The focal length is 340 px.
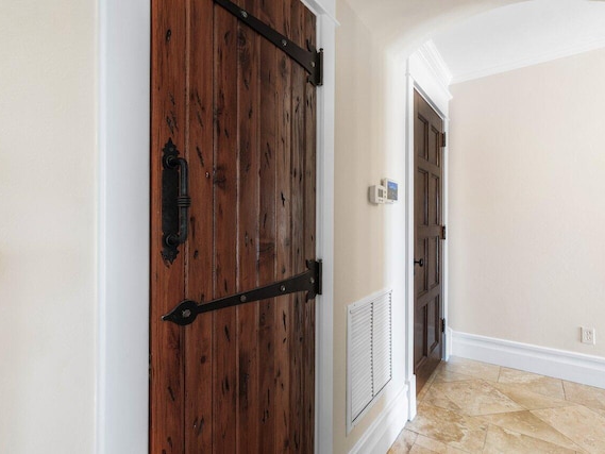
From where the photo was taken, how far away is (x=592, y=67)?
107 inches

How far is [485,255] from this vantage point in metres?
3.22

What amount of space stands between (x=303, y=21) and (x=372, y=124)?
75cm

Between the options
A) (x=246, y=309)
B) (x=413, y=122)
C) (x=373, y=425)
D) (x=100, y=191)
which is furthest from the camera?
(x=413, y=122)

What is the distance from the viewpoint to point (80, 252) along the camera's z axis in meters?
0.68

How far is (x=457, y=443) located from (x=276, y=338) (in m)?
1.61

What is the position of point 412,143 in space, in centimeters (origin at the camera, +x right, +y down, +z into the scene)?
(78, -60, 244)

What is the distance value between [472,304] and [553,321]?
625mm

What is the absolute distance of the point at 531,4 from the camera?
221 cm

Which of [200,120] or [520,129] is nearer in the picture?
[200,120]

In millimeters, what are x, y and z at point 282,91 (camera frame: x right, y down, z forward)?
(-71, -477, 1209)

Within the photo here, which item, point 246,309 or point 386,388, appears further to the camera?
point 386,388

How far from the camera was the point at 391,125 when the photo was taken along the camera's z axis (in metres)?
2.17

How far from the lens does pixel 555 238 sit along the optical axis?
2894 millimetres

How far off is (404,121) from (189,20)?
1.83m

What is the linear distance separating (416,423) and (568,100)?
2.79 m

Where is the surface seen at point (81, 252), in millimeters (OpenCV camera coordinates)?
(-442, 51, 681)

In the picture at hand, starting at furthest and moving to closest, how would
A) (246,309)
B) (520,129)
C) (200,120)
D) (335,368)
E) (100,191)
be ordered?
(520,129) > (335,368) > (246,309) > (200,120) > (100,191)

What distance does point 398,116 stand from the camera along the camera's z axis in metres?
2.27

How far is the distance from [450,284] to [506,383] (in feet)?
3.11

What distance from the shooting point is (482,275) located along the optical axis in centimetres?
325

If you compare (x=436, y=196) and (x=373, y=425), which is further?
(x=436, y=196)

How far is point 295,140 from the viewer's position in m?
1.29
